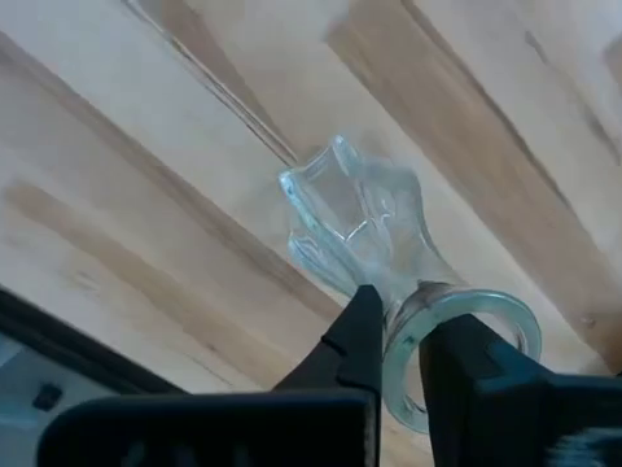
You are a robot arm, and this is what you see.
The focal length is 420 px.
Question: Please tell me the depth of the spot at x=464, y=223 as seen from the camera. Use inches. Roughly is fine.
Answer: About 9 inches.

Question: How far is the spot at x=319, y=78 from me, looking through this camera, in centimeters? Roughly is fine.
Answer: About 19 centimeters.

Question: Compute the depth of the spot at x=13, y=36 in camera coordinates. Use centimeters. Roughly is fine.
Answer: About 17 centimeters.

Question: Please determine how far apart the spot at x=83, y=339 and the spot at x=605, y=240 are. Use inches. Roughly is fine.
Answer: About 12 inches.

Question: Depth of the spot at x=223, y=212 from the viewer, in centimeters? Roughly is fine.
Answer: About 21 centimeters.

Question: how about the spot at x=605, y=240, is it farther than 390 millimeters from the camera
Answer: Nope.

